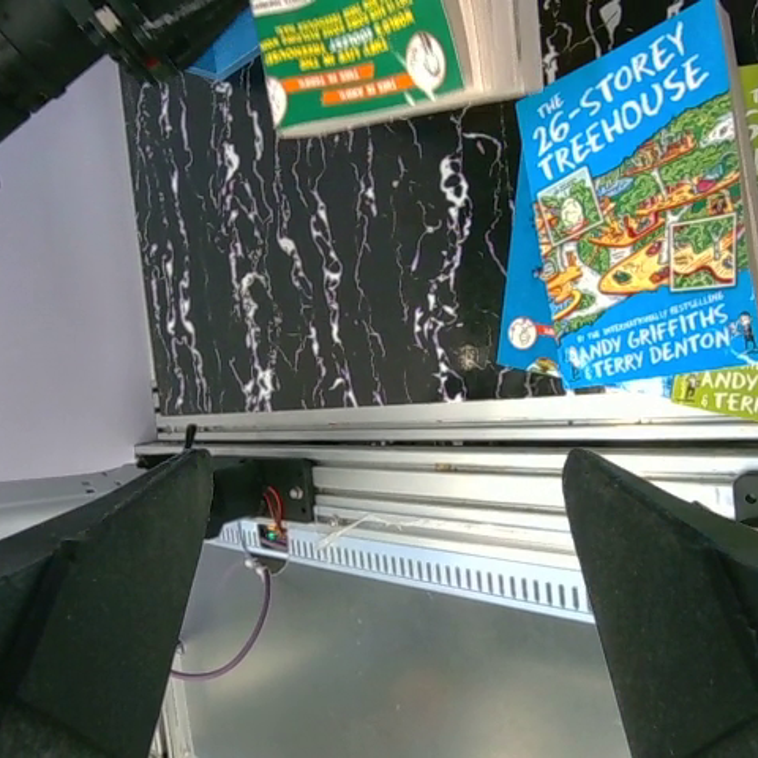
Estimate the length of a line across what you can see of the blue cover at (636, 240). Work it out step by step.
Actual span: about 19.5 cm
Edges: (614, 50), (652, 376)
Apparent span = sqrt((652 - 614)^2 + (376 - 50)^2) = 328 px
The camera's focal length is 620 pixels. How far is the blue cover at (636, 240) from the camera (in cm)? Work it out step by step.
Distance = focal length * actual span / apparent span = 620 * 19.5 / 328 = 36.9 cm
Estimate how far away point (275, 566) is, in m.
0.72
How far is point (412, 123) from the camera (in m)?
0.53
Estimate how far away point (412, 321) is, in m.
0.55
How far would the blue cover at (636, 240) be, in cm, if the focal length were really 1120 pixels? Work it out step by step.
Distance = focal length * actual span / apparent span = 1120 * 19.5 / 328 = 66.6 cm
